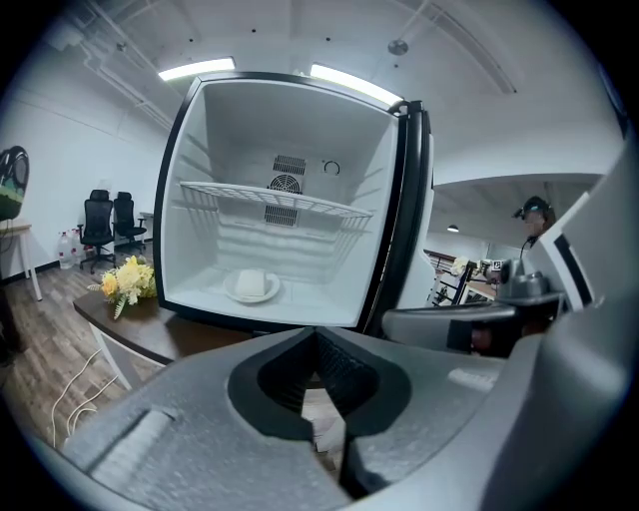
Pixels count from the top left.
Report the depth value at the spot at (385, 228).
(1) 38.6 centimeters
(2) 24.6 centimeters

(2)

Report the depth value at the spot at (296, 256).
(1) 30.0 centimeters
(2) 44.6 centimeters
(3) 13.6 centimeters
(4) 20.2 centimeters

(2)

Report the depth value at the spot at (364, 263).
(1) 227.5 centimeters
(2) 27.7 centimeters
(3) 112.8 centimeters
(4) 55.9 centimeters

(2)

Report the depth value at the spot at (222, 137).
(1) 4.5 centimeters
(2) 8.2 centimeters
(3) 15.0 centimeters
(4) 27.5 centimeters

(4)

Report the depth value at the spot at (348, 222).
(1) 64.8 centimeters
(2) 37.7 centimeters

(2)

